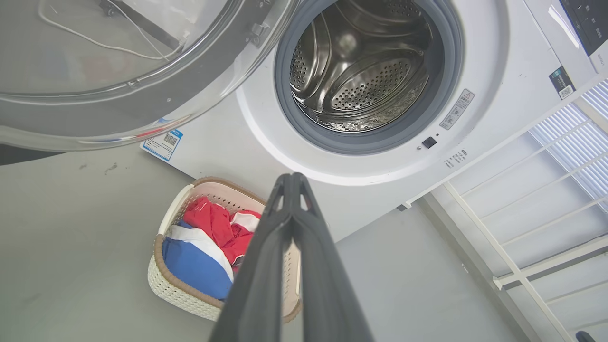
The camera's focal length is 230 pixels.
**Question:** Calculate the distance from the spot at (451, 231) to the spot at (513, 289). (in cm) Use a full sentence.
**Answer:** In the real scene, the spot at (451, 231) and the spot at (513, 289) are separated by 58.1 cm, point to point.

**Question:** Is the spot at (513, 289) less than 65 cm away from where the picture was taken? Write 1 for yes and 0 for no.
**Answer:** 0

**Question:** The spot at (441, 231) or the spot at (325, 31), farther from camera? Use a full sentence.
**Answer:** Given the spot at (441, 231) and the spot at (325, 31), the farther one from the lens is the spot at (441, 231).

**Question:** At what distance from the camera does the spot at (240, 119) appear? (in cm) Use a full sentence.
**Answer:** Along the camera's viewing axis, the spot at (240, 119) is 50.1 cm out.

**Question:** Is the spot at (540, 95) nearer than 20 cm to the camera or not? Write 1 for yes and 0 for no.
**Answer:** 0

